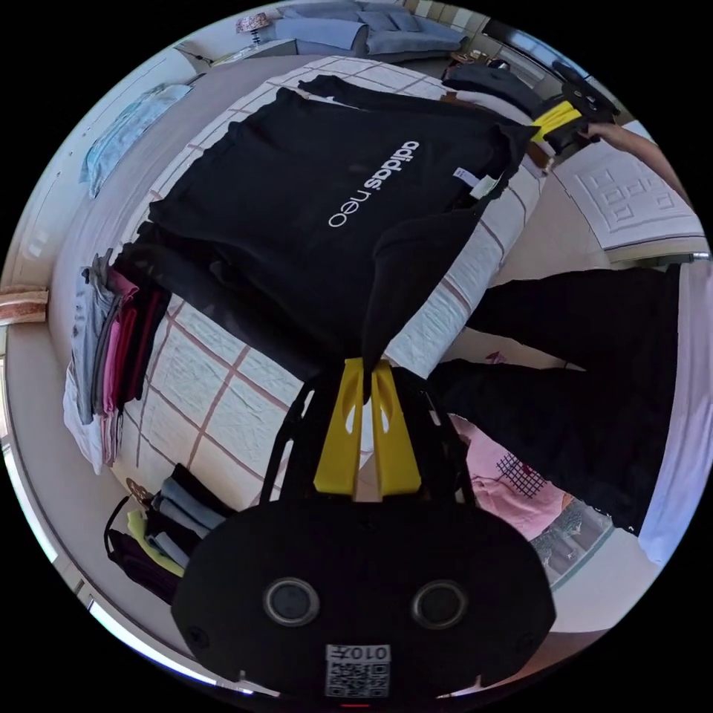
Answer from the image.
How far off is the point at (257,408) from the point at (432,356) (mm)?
287 mm
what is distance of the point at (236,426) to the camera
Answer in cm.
31.5 cm
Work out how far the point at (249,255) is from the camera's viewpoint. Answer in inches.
9.4 in
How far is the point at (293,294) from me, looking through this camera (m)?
0.249 m
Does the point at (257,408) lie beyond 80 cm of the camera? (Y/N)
N
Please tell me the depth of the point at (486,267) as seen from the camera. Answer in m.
0.288 m
